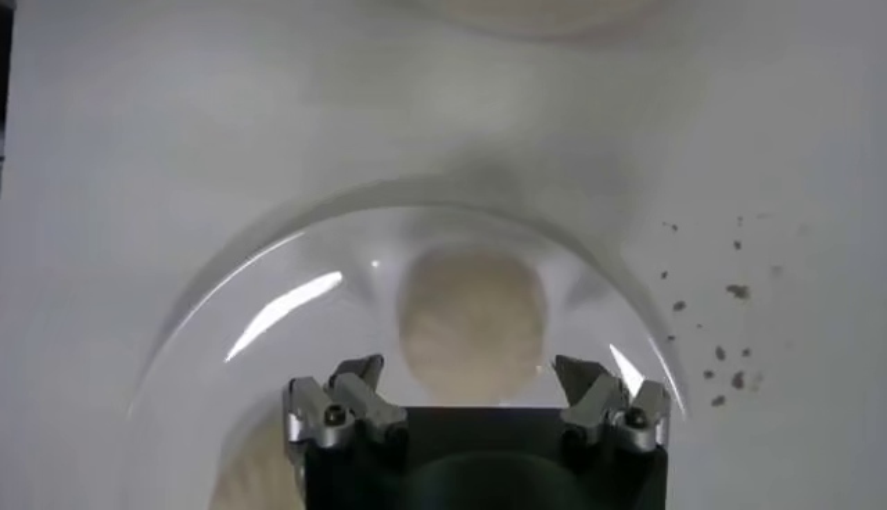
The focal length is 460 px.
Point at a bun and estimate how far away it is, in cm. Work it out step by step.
Pixel: (470, 324)
Edges: (398, 324), (546, 324)
Size in the image = 546 - 398 = 148 px
True size ~ 8.7 cm
Distance from the camera = focal length * true size / size in the image = 460 * 8.7 / 148 = 27.0 cm
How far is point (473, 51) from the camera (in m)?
0.284
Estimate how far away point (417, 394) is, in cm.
26.6
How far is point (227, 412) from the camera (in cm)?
25.3
